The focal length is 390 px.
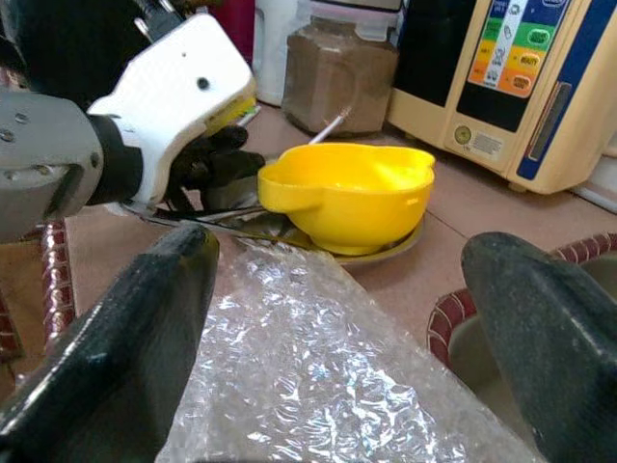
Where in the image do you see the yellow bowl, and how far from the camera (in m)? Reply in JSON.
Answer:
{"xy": [348, 197], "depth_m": 0.223}

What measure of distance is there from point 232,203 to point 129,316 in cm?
19.7

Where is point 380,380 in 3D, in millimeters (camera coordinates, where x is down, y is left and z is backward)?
(58, -27, -146)

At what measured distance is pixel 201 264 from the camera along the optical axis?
87 mm

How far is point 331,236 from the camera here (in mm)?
241

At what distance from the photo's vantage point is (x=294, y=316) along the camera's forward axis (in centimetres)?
17.0

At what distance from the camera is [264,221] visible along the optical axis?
26.3 centimetres

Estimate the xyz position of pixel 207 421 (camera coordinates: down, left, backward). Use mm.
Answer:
(68, 35, -134)

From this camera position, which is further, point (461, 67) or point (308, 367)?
point (461, 67)

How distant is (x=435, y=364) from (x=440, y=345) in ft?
0.230

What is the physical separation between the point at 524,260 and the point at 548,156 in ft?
1.069

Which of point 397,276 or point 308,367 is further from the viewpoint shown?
point 397,276

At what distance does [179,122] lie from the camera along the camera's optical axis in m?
0.188

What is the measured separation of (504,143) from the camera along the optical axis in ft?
1.220

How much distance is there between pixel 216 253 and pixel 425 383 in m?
0.097

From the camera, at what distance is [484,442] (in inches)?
5.10

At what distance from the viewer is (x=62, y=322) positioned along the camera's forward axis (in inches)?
7.90

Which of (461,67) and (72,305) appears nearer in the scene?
(72,305)
